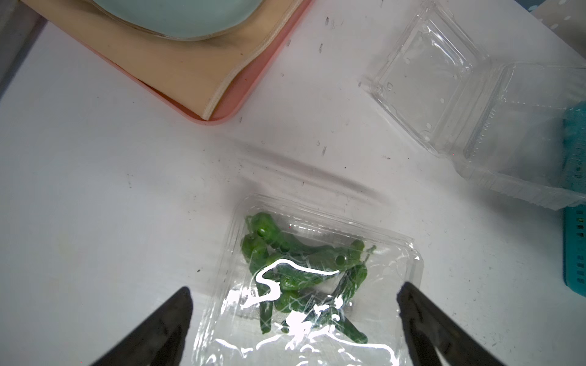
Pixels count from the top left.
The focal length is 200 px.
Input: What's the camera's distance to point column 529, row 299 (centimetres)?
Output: 30.3
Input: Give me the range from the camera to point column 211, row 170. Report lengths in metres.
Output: 0.210
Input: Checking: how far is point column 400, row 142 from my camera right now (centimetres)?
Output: 26.7
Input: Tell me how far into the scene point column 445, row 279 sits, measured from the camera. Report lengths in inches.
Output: 10.6
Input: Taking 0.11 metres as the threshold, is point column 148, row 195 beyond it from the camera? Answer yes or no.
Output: Yes.
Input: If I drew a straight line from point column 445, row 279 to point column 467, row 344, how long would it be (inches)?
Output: 10.5
